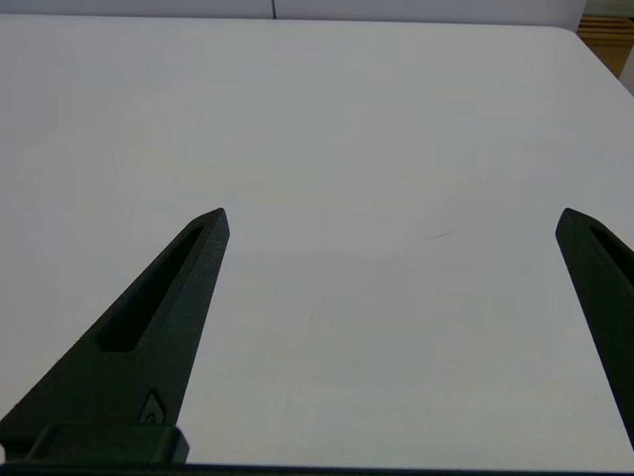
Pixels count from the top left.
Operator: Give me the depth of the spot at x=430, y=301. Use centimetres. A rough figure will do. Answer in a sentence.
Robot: The spot at x=430, y=301 appears at a camera distance of 29 cm.
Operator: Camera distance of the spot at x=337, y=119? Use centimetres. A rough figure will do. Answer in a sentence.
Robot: Along the camera's viewing axis, the spot at x=337, y=119 is 43 cm out.
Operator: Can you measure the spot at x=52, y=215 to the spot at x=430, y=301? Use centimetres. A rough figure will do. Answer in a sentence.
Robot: The real-world distance between the spot at x=52, y=215 and the spot at x=430, y=301 is approximately 30 cm.
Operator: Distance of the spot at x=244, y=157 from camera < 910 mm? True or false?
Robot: true
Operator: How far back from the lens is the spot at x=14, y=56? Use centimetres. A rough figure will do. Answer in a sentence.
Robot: The distance from the camera to the spot at x=14, y=56 is 53 cm.
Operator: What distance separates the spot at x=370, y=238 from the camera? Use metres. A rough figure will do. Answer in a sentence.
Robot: The camera sees the spot at x=370, y=238 at a depth of 0.32 m.
